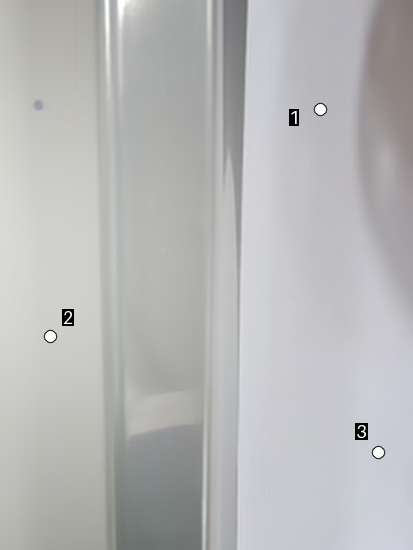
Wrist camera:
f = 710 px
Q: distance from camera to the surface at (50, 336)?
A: Depth: 12.3 centimeters.
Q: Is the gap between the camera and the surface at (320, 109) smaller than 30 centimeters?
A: Yes
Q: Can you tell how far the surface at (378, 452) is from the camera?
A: The depth is 13.7 centimeters.
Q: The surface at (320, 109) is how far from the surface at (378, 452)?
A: I get 6.5 centimeters.
